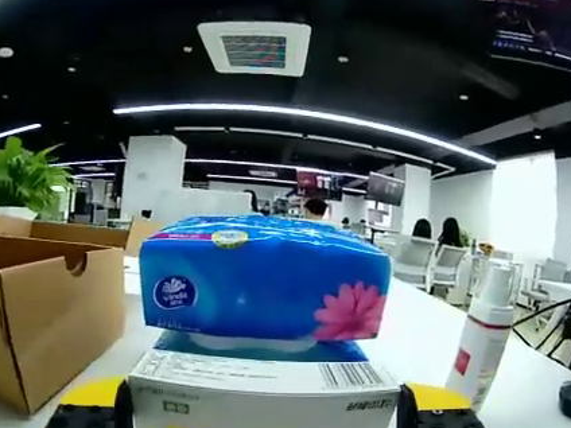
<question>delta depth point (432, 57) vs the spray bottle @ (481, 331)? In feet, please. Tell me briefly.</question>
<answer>About 7.1 feet further away.</answer>
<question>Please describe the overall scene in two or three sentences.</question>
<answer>A gripper with yellow parts at the lower edge of the view is positioned at a white table, with a white box bearing a barcode between its sides and a blue tissue pack with a pink flower just beyond. An open cardboard box and a green plant are on the left, and a white bottle stands on the right. The background is an open office with a black ceiling, linear lights, white chairs and several people.</answer>
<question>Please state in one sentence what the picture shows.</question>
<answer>The picture shows a blue tissue pack and a white box in front of a gripper on a white table, with an open-plan office in the background.</answer>
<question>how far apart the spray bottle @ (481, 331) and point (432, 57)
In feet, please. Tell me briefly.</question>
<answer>About 10.2 feet.</answer>
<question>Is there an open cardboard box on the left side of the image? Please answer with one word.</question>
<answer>Yes</answer>
